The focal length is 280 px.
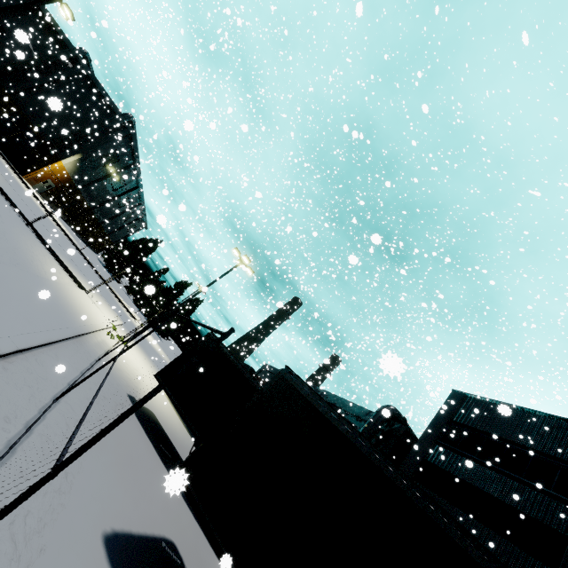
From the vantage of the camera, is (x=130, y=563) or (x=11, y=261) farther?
(x=11, y=261)

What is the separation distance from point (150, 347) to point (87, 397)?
2696cm

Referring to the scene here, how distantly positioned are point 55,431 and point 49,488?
1385 millimetres

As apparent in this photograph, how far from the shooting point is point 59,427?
5520 mm

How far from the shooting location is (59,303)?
11000mm

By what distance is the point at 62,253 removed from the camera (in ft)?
69.2

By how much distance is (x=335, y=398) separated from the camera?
28.5m

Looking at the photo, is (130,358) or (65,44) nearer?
(130,358)

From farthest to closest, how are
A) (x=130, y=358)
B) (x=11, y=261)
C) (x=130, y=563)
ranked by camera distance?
(x=130, y=358) > (x=11, y=261) > (x=130, y=563)

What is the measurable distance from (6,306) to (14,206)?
53.1 feet

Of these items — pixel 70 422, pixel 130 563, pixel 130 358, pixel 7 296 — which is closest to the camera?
pixel 130 563

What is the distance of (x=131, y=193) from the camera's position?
62.4 m

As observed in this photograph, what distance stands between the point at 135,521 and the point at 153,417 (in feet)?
24.2

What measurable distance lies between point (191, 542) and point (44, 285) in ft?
33.5

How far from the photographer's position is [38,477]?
4.16 metres

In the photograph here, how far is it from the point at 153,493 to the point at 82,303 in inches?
440

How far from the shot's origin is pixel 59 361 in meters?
7.72

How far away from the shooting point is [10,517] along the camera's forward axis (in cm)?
334

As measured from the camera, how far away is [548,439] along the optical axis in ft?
48.9

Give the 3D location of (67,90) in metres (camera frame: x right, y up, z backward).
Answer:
(-28.87, 25.90, -37.94)

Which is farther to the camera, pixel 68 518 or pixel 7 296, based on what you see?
pixel 7 296

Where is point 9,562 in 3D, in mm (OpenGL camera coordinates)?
(-2926, -2964, -3025)

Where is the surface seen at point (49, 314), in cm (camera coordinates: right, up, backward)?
(-750, -98, -907)
